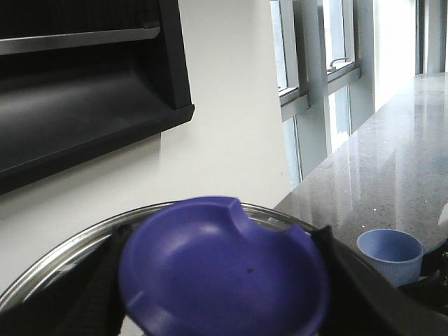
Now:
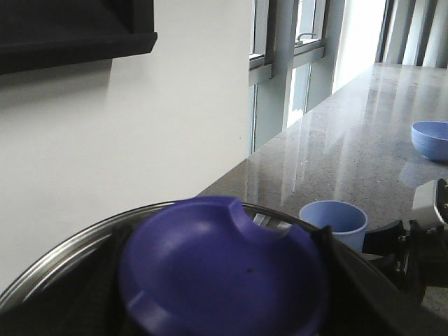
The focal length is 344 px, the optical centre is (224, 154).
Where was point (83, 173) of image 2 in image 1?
hidden
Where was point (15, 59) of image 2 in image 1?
[92, 150]
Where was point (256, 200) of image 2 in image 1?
hidden
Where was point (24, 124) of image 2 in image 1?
[100, 194]
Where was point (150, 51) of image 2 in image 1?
[190, 119]
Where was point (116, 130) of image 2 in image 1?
[170, 186]
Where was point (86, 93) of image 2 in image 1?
[143, 160]
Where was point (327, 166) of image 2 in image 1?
[372, 190]
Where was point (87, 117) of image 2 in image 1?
[146, 179]
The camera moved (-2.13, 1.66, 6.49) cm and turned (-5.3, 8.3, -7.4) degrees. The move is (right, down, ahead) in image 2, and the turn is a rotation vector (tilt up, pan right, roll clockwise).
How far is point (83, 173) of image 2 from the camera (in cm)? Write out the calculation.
In image 1: hidden, so can't triangulate
Depth: about 43.0 cm
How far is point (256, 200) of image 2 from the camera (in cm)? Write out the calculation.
In image 1: hidden, so can't triangulate
Depth: about 66.8 cm
